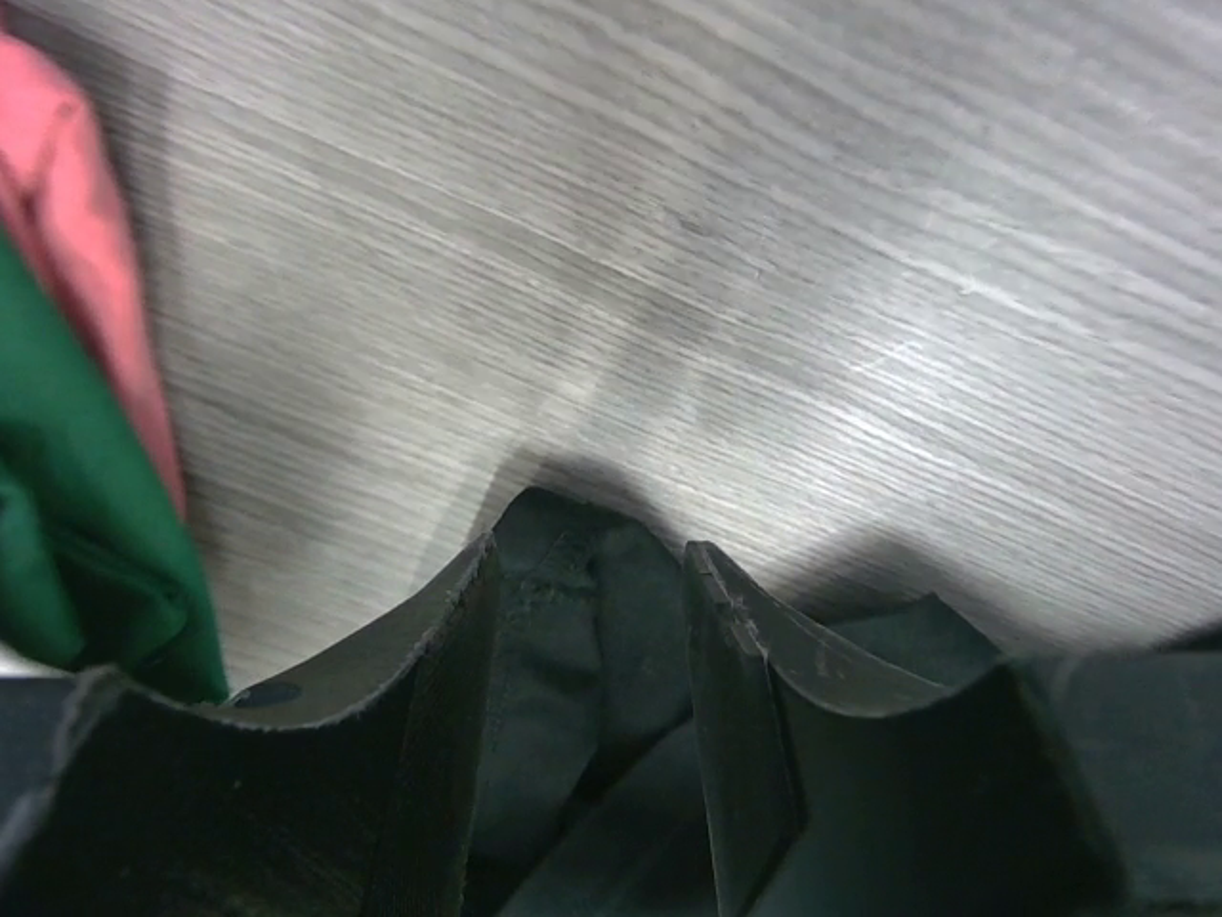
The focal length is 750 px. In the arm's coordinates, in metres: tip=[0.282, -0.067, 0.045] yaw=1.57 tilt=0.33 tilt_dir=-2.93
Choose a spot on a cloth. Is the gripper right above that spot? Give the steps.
Cloth: pixel (62, 205)
Spot straight below the gripper: (606, 464)
Gap right in the picture ≈ -0.099 m
Gap up in the picture ≈ 0.062 m
Picture right, in the arm's axes = (cos(yaw), sin(yaw)) = (cos(1.57), sin(1.57)) = (0.001, 1.000)
Picture up, in the arm's axes = (-sin(yaw), cos(yaw)) = (-1.000, 0.001)
Move = gap right * picture right + gap up * picture up = -0.099 * (0.001, 1.000) + 0.062 * (-1.000, 0.001) = (-0.062, -0.099) m
Goal = tip + move = (0.282, -0.067) + (-0.062, -0.099) = (0.220, -0.166) m
Length of the move = sqrt((-0.062)^2 + (-0.099)^2) = 0.117 m
Lined up (within 0.02 m)? 0.117 >= 0.02, so no
